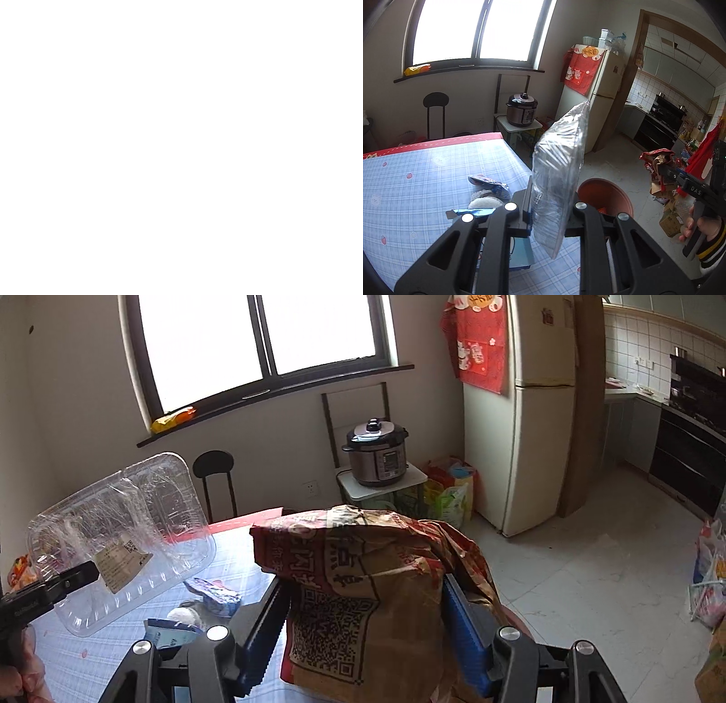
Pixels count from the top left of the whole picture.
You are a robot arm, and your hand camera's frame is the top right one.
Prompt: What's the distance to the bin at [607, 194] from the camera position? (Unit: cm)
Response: The camera is 54.7 cm from the bin at [607, 194].

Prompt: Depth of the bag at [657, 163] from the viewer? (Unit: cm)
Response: I'd estimate 19.3 cm.

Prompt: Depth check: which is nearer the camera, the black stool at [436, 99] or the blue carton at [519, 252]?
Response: Looks like the blue carton.

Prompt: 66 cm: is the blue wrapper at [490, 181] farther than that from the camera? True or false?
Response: false

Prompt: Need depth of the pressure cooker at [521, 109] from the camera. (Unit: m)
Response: It's about 1.172 m away.

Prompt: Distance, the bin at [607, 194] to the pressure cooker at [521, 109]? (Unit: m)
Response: Estimated: 0.950 m.

